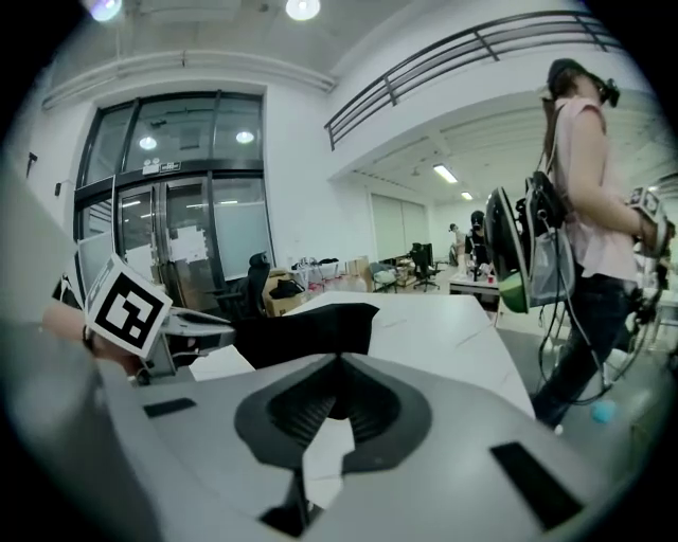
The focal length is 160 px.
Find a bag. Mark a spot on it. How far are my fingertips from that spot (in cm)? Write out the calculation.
Where the fingertips would meet: at (330, 348), depth ≈ 10.7 cm
Bag: at (288, 288), depth ≈ 194.7 cm
Ahead = object depth - fingertip depth = 194.7 - 10.7 = 184.0 cm
Right of the fingertips ≈ -63.9 cm
Down from the fingertips ≈ 13.4 cm
Straight-line distance = sqrt(ahead^2 + right^2 + down^2) = sqrt(184.0^2 + (-63.9)^2 + 13.4^2) = 195.2 cm
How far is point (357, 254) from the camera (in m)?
3.490
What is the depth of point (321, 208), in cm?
288.1
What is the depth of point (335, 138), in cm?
270.2
